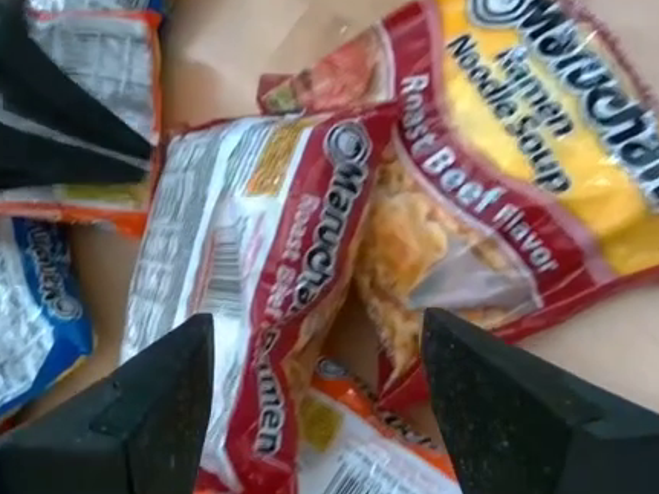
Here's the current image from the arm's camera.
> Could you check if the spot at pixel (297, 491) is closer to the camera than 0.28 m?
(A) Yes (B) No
(A) Yes
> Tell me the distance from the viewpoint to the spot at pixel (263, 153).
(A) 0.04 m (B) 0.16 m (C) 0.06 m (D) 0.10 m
(B) 0.16 m
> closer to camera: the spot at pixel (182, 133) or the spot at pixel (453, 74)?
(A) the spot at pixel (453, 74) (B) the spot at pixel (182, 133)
(A) the spot at pixel (453, 74)
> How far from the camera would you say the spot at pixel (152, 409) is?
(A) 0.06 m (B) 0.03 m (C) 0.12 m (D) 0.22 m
(A) 0.06 m
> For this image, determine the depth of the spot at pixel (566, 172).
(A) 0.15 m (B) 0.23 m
(A) 0.15 m
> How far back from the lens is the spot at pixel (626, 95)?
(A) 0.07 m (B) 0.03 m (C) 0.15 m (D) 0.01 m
(C) 0.15 m
